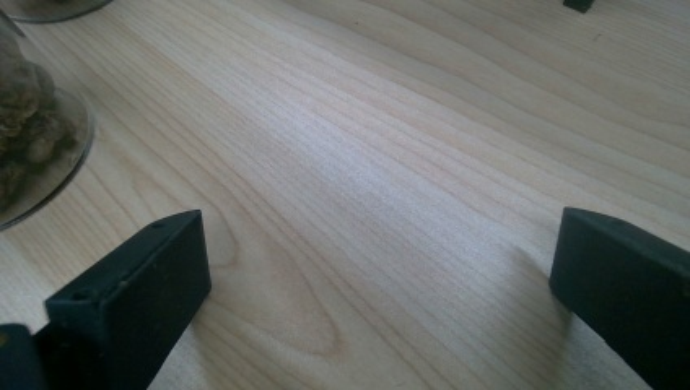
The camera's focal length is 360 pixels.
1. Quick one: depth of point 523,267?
About 8.9 cm.
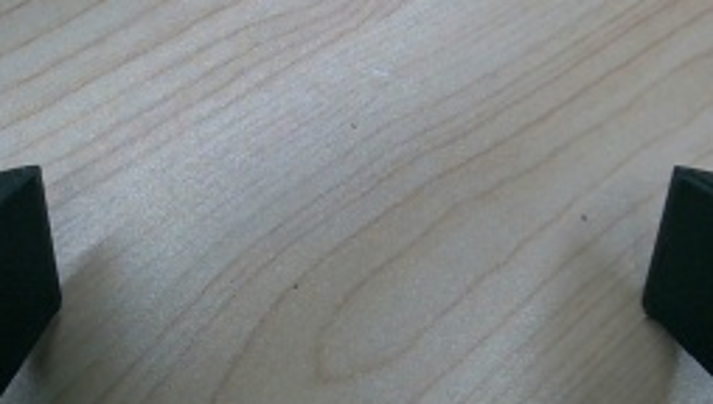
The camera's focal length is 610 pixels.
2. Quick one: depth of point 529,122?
About 10.6 cm.
